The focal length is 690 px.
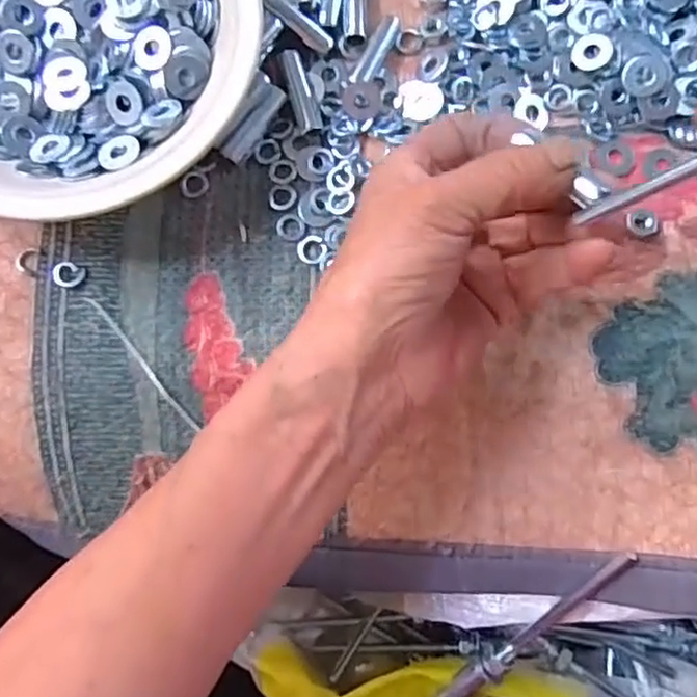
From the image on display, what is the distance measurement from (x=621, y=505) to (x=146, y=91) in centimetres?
28.0

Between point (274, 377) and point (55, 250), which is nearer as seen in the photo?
point (274, 377)

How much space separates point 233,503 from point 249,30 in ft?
0.653

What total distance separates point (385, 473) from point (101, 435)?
132 millimetres

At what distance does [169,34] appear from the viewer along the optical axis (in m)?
0.301

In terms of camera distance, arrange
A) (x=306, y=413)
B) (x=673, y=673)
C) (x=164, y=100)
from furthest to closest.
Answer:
(x=673, y=673), (x=164, y=100), (x=306, y=413)

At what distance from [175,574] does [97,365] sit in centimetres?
11.7

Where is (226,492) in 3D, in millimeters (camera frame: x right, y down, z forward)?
(-42, 50, 243)

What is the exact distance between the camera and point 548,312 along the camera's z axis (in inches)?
12.28

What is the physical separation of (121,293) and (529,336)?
0.188 m

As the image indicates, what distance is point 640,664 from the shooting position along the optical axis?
406 millimetres

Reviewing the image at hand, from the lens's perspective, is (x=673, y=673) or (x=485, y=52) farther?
(x=673, y=673)

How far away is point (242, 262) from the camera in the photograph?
12.72 inches

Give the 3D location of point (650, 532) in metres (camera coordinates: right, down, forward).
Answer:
(0.135, 0.082, 0.315)

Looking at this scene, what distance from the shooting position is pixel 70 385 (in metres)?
0.316

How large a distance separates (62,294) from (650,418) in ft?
0.888

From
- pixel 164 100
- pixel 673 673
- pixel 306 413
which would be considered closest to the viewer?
pixel 306 413

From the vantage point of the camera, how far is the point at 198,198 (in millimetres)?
328

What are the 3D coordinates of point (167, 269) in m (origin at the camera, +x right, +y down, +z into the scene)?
(-0.084, -0.037, 0.321)

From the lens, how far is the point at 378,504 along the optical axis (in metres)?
0.329

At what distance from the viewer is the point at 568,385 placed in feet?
1.000

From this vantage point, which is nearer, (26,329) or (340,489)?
(340,489)

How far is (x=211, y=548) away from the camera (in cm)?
24.2
